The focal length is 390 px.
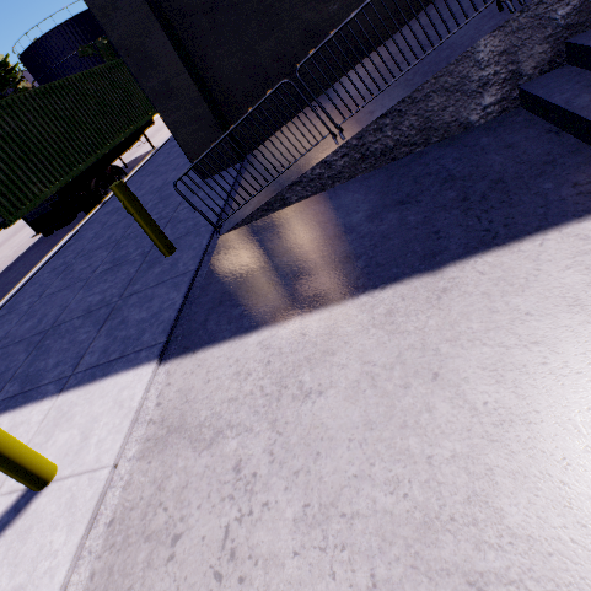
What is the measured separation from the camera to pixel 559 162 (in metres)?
3.20

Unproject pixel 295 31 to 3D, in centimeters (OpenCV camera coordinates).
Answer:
(0, -477, 673)

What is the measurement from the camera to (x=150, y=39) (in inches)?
256

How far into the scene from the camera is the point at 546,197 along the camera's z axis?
2972mm

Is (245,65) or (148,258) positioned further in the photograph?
(245,65)

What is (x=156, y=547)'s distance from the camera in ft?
7.81

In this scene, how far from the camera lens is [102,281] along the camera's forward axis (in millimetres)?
6174

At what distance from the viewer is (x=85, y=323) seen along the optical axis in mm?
5232

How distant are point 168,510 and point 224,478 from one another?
1.28ft

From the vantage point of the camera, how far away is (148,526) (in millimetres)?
2511

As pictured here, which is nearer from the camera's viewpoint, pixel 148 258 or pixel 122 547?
pixel 122 547

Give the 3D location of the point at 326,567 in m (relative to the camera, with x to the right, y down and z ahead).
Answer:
(0.14, 1.22, 1.89)

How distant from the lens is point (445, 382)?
2.26 metres

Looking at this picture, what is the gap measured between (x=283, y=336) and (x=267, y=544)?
57.9 inches

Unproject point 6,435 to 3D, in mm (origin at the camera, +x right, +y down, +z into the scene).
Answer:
(-2097, 1005, 2989)

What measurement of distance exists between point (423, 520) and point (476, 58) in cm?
431

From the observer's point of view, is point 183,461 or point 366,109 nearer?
point 183,461

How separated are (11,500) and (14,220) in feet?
26.3

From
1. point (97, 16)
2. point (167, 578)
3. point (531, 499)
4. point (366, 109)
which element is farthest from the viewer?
point (97, 16)

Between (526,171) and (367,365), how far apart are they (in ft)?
7.52

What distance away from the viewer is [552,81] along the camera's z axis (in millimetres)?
3799

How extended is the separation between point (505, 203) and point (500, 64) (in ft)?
6.38

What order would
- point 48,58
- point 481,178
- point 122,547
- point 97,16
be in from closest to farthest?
1. point 122,547
2. point 481,178
3. point 97,16
4. point 48,58
